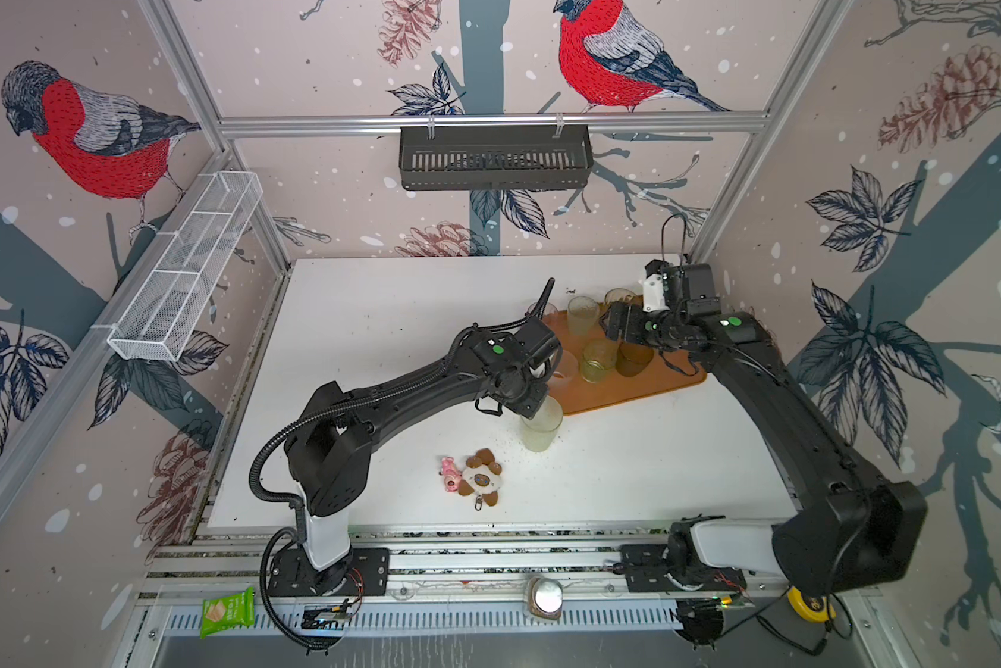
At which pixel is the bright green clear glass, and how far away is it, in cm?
(598, 360), 99.9 cm
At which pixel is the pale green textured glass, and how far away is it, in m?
(582, 311), 1.058 m
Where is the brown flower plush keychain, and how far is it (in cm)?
(481, 473), 82.2 cm
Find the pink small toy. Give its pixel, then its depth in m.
(452, 475), 0.814 m
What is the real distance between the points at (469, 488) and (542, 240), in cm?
70.1
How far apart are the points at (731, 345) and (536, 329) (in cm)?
25.1
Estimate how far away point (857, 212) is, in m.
0.727
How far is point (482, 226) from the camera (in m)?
1.195
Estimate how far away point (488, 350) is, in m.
0.591
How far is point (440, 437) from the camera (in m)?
0.903
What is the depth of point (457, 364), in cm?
56.1
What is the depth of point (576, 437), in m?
0.895
